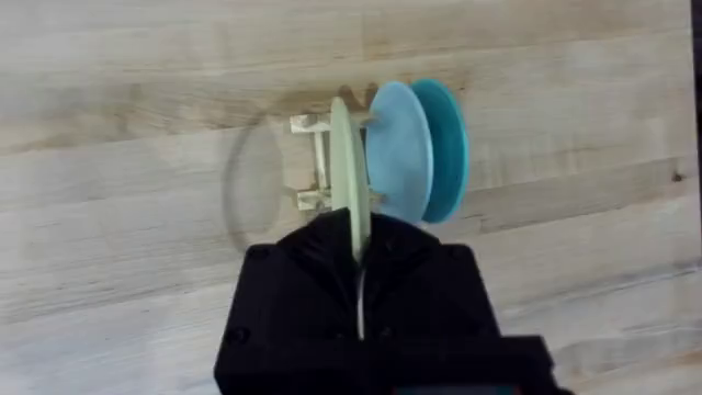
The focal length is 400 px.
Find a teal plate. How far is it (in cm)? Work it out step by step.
Pixel: (449, 136)
Edge pixels: (436, 80), (448, 216)
Apparent span = √((448 − 436)² + (216 − 80)²) = 137 px
True span ≈ 9.8 cm
Depth = focal length × true span / apparent span = 400 × 9.8 / 137 = 28.6 cm
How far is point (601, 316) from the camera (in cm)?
44.3
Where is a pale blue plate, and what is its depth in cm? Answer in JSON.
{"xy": [397, 148], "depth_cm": 31.9}
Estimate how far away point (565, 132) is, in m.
0.42
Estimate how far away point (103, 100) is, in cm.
33.2
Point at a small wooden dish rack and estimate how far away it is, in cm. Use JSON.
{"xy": [310, 124], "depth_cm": 35.1}
